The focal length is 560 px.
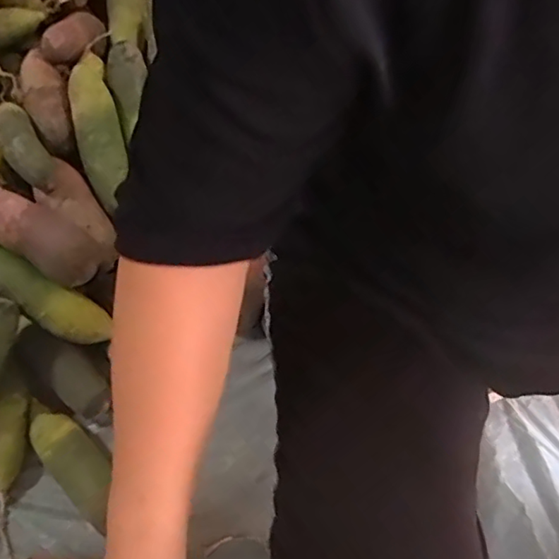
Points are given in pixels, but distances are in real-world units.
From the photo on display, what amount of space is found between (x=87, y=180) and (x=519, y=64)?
2.146ft

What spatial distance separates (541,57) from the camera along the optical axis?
0.19 m

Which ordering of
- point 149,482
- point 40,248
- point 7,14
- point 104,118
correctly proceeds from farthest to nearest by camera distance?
point 7,14
point 104,118
point 40,248
point 149,482

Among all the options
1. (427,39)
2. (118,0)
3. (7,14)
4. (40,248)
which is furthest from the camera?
(118,0)

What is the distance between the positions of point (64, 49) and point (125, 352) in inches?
25.54

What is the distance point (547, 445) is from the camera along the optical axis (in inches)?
27.46

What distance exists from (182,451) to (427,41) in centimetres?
22.9

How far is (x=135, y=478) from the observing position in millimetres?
291

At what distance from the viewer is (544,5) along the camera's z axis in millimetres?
175

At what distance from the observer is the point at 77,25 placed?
825mm

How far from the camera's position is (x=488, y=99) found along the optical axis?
0.659ft

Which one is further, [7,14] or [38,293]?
[7,14]

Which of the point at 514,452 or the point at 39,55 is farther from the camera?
the point at 39,55

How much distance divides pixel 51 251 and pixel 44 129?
9.07 inches

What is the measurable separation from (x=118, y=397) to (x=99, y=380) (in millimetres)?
436

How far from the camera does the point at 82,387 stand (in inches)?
27.46

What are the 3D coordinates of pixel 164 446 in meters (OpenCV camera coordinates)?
(-0.062, 0.090, 0.298)

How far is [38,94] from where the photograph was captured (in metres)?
0.77

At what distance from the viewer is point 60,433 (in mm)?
670

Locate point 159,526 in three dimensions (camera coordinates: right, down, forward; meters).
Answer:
(-0.063, 0.129, 0.286)

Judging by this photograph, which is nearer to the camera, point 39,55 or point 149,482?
point 149,482

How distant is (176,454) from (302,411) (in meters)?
0.10

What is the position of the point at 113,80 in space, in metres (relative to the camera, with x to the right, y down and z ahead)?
(-0.225, -0.268, 0.782)
